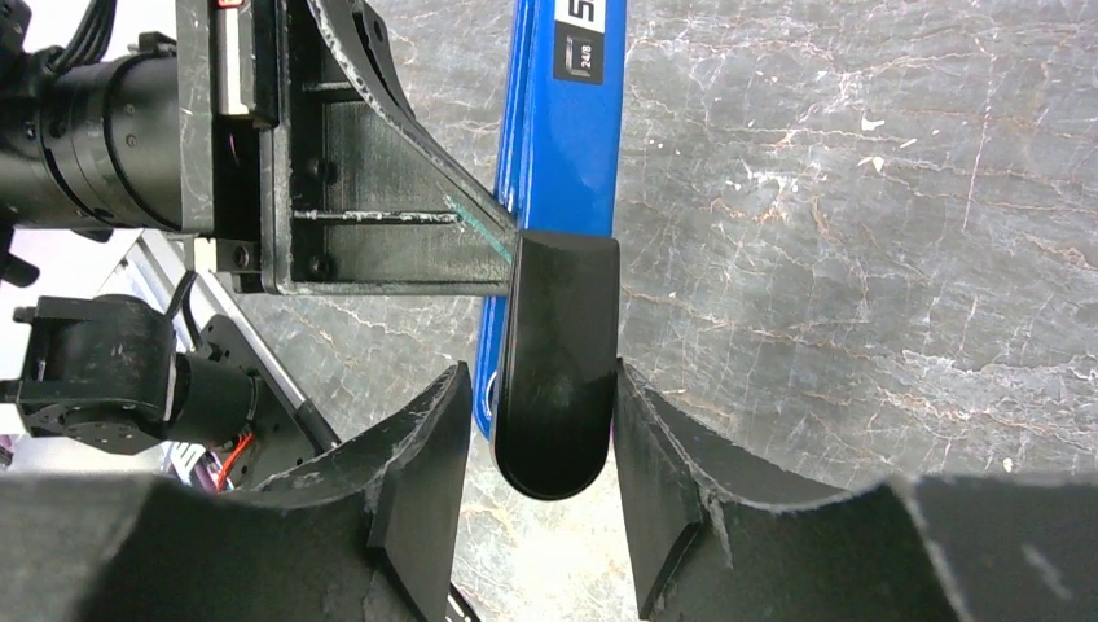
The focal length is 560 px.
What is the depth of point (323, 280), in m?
0.176
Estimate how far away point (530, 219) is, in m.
0.156
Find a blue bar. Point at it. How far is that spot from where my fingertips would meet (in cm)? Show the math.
Where the fingertips would meet: at (540, 376), depth ≈ 15.0 cm
Blue bar: at (562, 113), depth ≈ 15.7 cm
Forward = object depth - fingertip depth = 15.7 - 15.0 = 0.7 cm
Right of the fingertips ≈ 0.6 cm
Down from the fingertips ≈ -7.3 cm
Straight-line distance = sqrt(forward^2 + right^2 + down^2) = sqrt(0.7^2 + 0.6^2 + (-7.3)^2) = 7.4 cm
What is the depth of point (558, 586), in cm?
29.8
